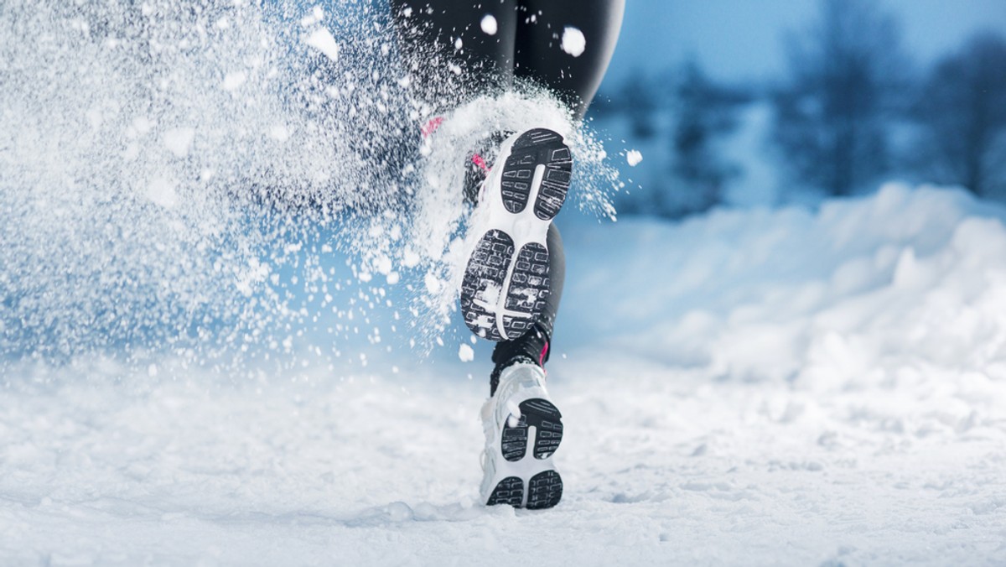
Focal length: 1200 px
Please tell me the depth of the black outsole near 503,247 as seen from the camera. Approx. 4.6 ft
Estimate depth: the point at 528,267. Approx. 4.6 ft
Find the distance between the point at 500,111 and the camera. Approx. 4.9 ft
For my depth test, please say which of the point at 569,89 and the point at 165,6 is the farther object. The point at 165,6
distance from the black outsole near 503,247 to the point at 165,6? Approx. 2.5 ft
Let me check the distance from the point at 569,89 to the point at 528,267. Approx. 0.8 ft
